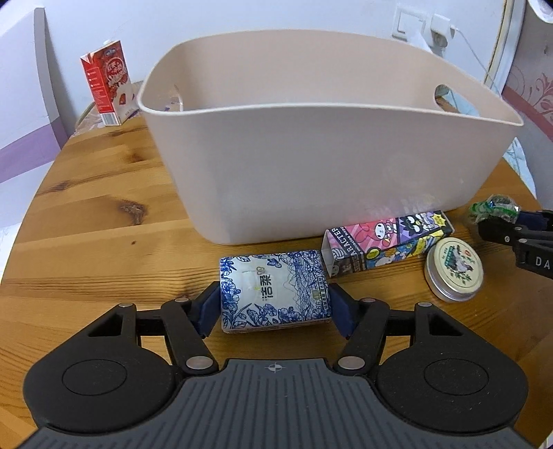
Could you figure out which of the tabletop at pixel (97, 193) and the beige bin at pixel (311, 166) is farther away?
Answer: tabletop
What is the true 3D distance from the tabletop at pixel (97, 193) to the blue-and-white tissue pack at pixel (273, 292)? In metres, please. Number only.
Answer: 0.231
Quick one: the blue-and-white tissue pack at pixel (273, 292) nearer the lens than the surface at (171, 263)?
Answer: Yep.
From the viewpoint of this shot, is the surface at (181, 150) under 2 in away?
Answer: Nope.
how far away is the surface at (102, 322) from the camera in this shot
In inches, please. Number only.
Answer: 2.9
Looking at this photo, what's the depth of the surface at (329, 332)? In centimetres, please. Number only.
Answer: 15.7
